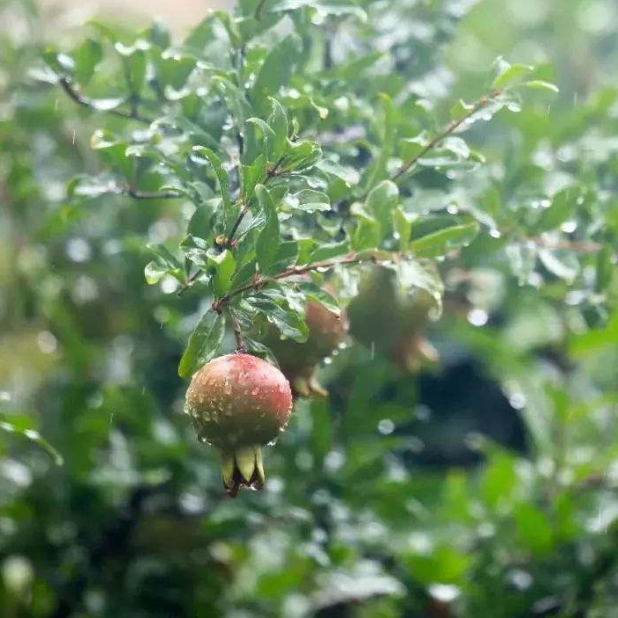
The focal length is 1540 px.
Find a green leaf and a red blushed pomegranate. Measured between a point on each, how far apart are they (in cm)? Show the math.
Green leaf: pixel (383, 141), depth ≈ 81.2 cm
Red blushed pomegranate: pixel (238, 414), depth ≈ 72.4 cm
Gap in the image plane ≈ 15.3 cm
Depth gap = 81.2 - 72.4 = 8.8 cm
Distance = √(gap in the image plane² + depth gap²) = √(15.3² + 8.8²) = 17.7 cm
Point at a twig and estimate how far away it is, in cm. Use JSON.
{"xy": [302, 271], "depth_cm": 74.8}
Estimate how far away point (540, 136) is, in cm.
99.0
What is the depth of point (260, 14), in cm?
82.2
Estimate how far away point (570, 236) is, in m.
0.907
